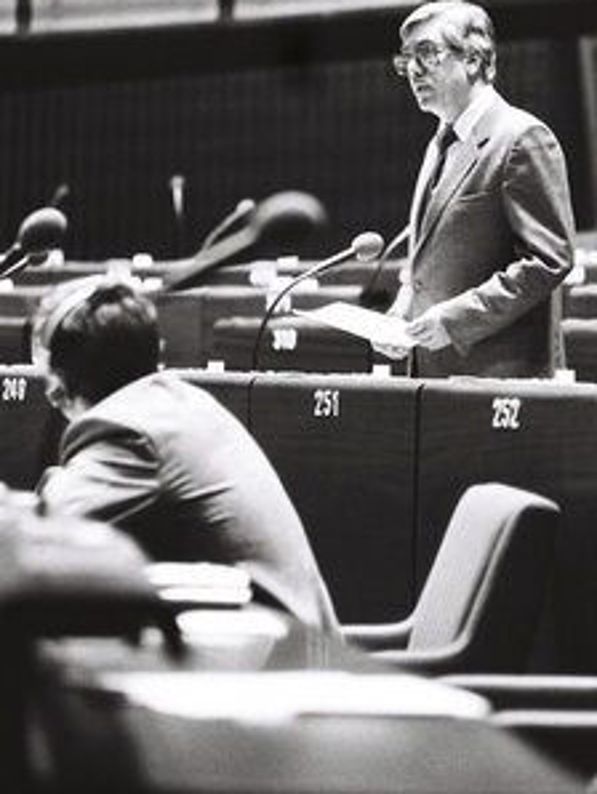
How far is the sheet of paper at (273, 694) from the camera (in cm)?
383.0
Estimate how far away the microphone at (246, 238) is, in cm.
521.0
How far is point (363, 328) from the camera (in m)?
8.64
